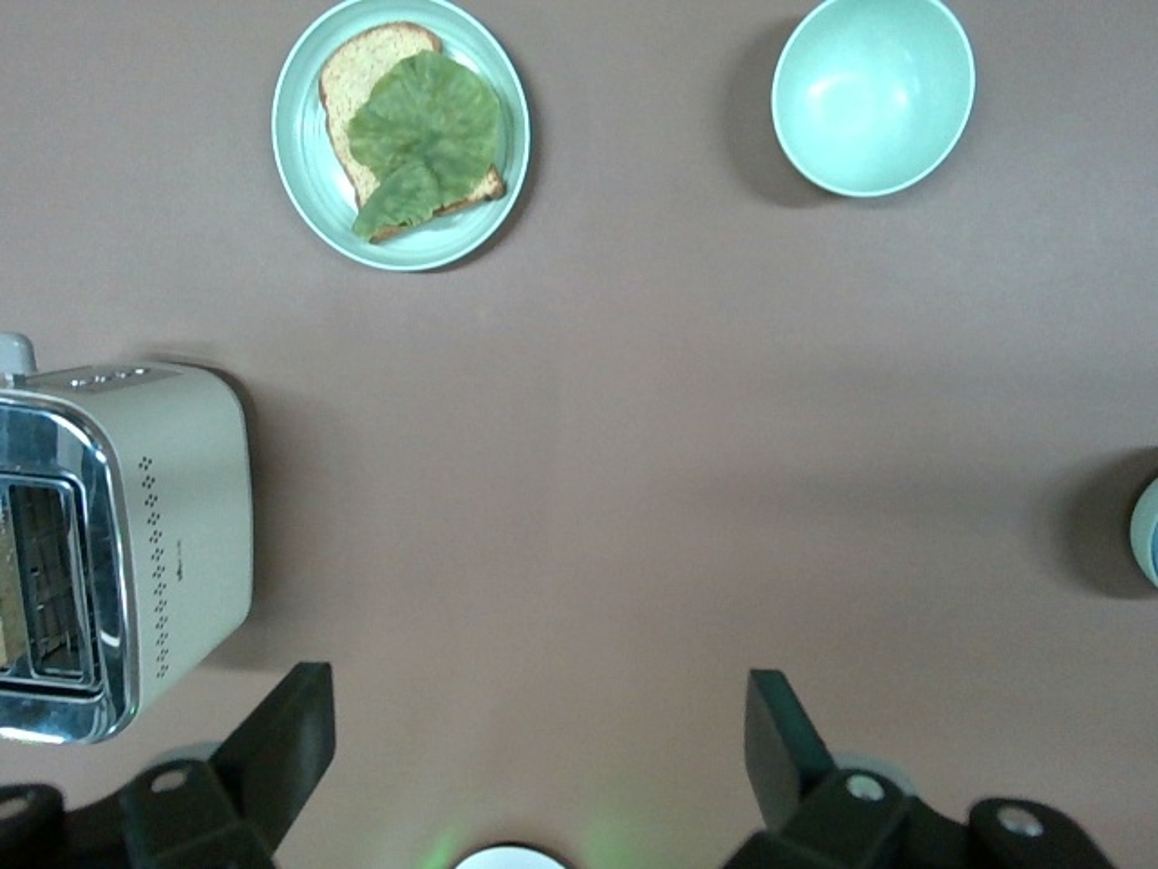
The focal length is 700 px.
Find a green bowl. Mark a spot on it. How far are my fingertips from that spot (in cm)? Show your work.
Where the fingertips would meet: at (540, 707), depth ≈ 16.4 cm
Green bowl: at (874, 80), depth ≈ 51.2 cm
Forward = object depth - fingertip depth = 51.2 - 16.4 = 34.8 cm
Right of the fingertips ≈ 22.4 cm
Down from the fingertips ≈ -32.9 cm
Total distance = √(forward² + right² + down²) = √(34.8² + 22.4² + (-32.9)²) = 52.9 cm
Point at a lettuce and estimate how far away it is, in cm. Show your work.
Position in the image: (424, 131)
Edge pixels: (419, 53), (429, 218)
Span in pixels = √((429 - 419)² + (218 - 53)²) = 165 px
Actual span ≈ 11.7 cm
Depth = focal length × actual span / span in pixels = 700 × 11.7 / 165 = 49.6 cm
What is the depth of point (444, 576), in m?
0.64
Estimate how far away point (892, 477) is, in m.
0.59
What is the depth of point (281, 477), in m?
0.62
